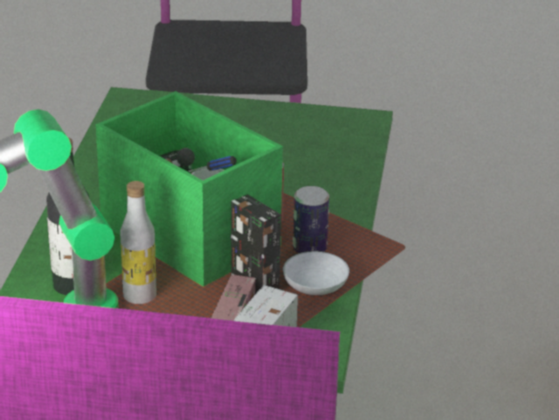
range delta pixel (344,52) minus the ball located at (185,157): 7.9 feet
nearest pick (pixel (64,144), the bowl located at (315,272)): pixel (64,144)
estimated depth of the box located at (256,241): 8.7 feet
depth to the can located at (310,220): 9.1 feet
